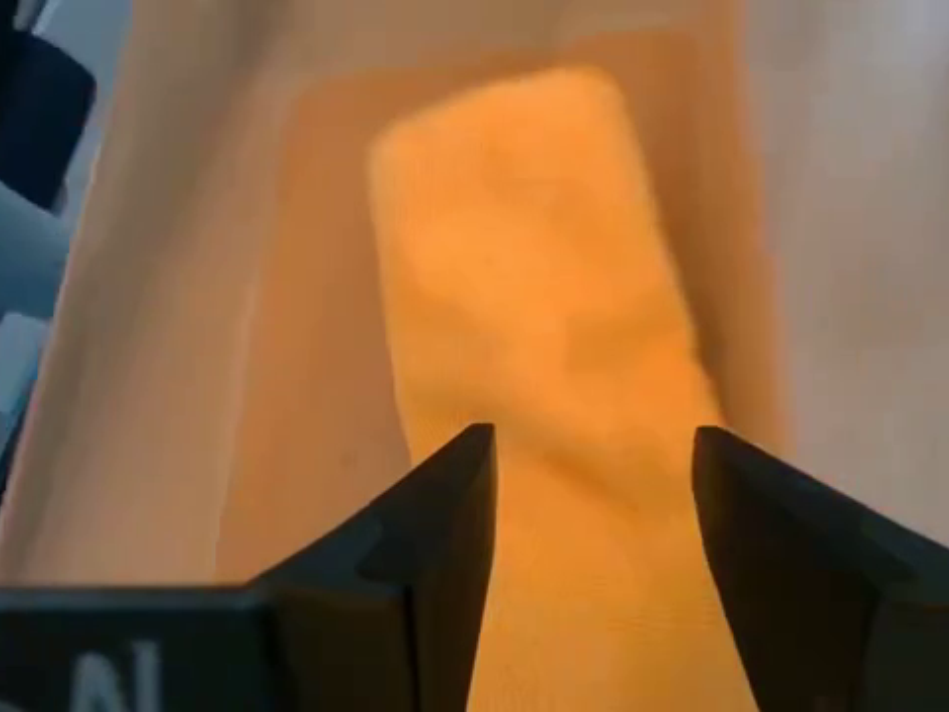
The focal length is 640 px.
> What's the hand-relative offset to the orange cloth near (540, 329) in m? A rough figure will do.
0.01 metres left, 0.00 metres up, 0.06 metres forward
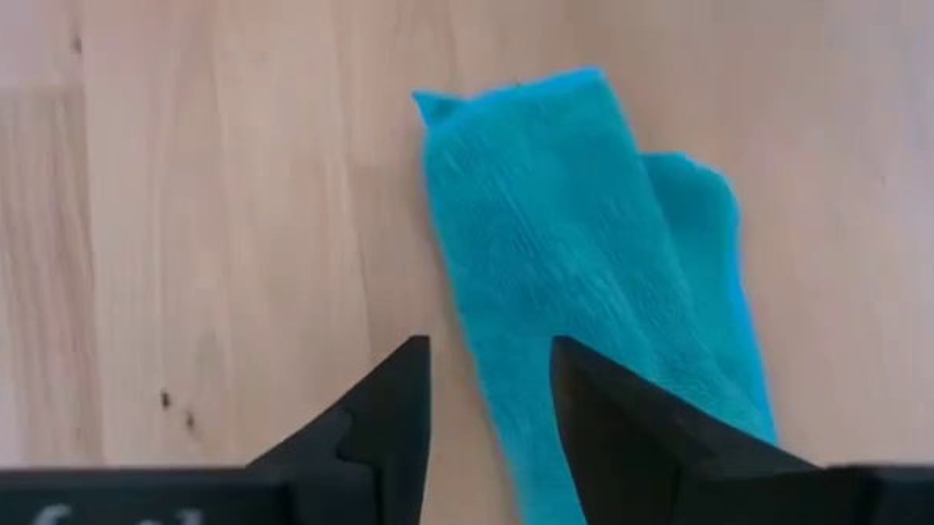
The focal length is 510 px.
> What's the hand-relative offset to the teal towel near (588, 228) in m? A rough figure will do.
0.04 metres right, 0.01 metres up, 0.08 metres forward
